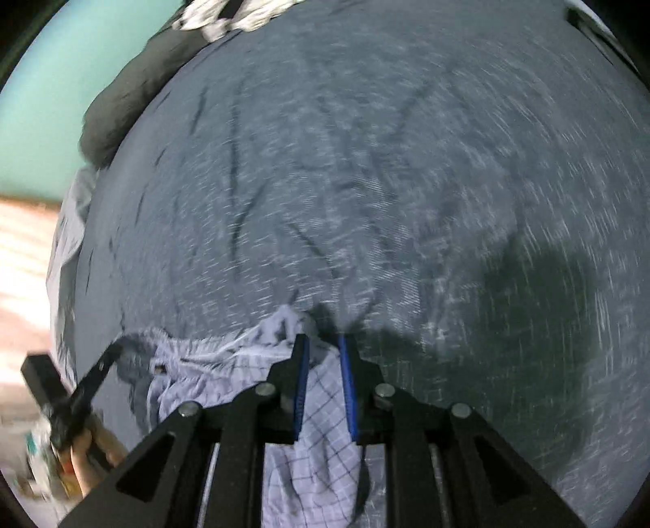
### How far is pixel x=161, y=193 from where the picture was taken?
Depth: 10 inches.

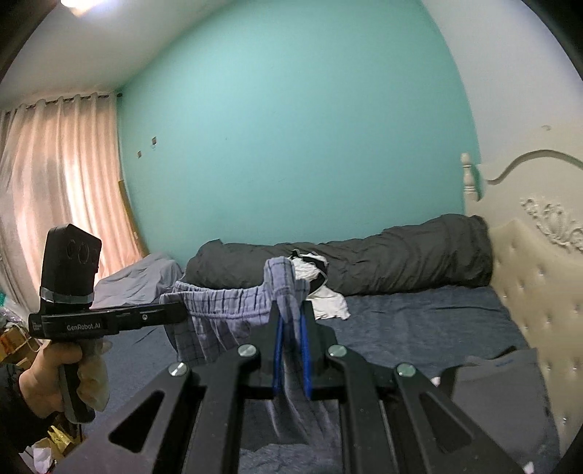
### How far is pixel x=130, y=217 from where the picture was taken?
Depth: 73 inches.

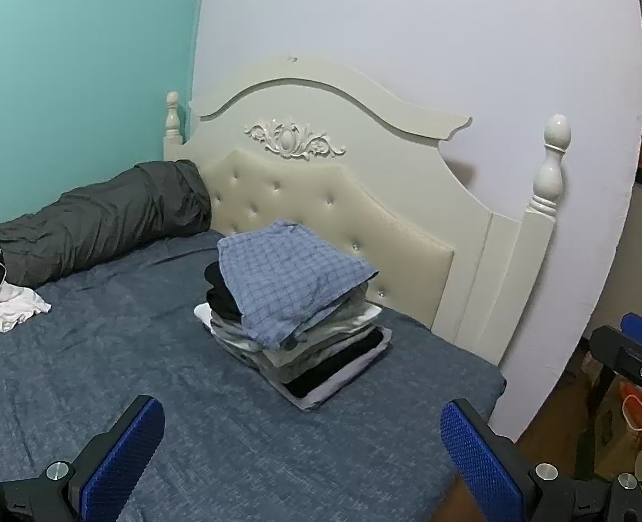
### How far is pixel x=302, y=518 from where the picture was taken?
Depth: 15 inches.

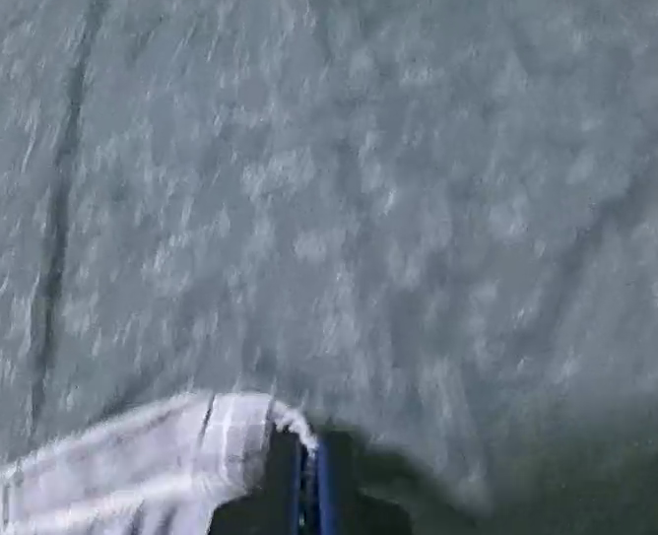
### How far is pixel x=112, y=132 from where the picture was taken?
Depth: 10 inches.

